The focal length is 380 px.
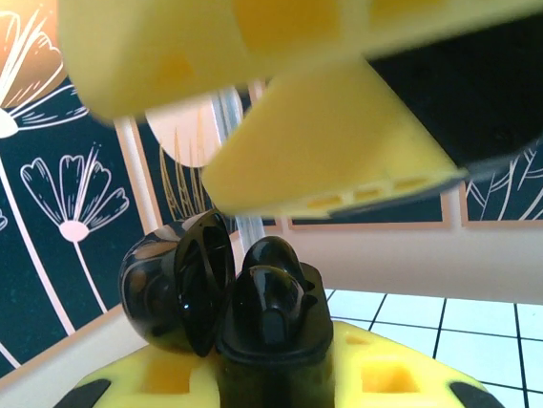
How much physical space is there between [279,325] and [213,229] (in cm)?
3.3

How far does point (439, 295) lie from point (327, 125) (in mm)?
712

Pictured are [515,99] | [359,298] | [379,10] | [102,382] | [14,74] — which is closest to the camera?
[379,10]

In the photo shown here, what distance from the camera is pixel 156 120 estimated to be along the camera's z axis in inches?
26.49

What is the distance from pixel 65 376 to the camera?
1.685ft

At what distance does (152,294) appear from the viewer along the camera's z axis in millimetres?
63

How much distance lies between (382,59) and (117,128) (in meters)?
0.58

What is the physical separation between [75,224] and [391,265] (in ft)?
1.86

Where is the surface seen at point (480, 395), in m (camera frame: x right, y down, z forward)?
(0.033, 0.030, 0.059)

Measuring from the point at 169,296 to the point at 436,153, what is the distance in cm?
7.3

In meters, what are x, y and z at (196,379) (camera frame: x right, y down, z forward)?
(-0.012, 0.029, 0.062)

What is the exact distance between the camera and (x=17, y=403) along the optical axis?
1.521ft

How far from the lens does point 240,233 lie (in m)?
0.87

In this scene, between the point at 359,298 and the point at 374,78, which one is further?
the point at 359,298

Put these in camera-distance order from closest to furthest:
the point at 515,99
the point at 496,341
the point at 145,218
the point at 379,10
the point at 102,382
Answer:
the point at 379,10
the point at 102,382
the point at 515,99
the point at 496,341
the point at 145,218

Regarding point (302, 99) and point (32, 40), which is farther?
point (32, 40)

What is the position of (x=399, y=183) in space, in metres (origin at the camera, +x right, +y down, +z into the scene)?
(0.033, -0.005, 0.097)

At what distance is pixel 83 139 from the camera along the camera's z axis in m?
0.55

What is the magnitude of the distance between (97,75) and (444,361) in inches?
22.00

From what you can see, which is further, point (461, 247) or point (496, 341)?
point (461, 247)

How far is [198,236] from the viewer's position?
0.258 feet

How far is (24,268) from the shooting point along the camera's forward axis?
477mm

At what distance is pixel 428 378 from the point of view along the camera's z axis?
6.3 centimetres
